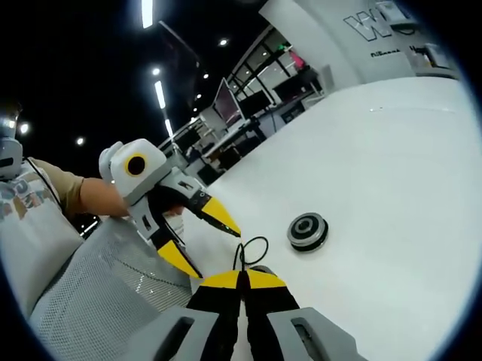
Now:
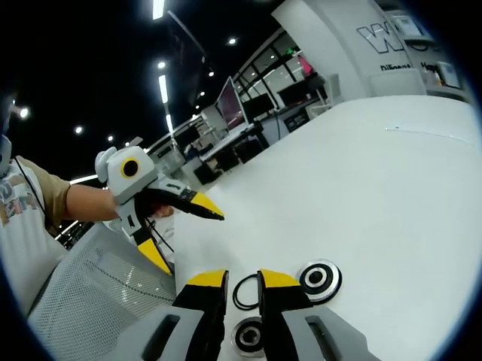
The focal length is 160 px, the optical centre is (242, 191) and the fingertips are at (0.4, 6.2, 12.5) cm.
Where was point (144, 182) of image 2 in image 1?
[155, 178]
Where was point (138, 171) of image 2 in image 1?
[146, 167]
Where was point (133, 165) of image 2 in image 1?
[140, 161]
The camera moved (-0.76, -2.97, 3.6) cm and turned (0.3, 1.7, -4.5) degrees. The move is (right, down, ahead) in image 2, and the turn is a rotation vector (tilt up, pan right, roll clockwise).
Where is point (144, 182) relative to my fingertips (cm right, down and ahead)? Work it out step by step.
Match in image 1: (155, 178)
Lens distortion: too large to triangulate
Depth: about 20.1 cm
Right of the camera: about -14.4 cm
Down from the camera: about -1.3 cm
Offset = (right, down, depth) - fingertips = (-14.4, -1.3, 20.1) - (0.4, 6.2, 12.5) = (-14.8, -7.5, 7.6) cm
Between the fingers? no
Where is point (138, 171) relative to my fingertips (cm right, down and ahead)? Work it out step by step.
Match in image 1: (146, 167)
Lens distortion: too large to triangulate
Depth: about 18.7 cm
Right of the camera: about -14.4 cm
Down from the camera: about -2.8 cm
Offset = (right, down, depth) - fingertips = (-14.4, -2.8, 18.7) - (0.4, 6.2, 12.5) = (-14.8, -9.0, 6.2) cm
Between the fingers? no
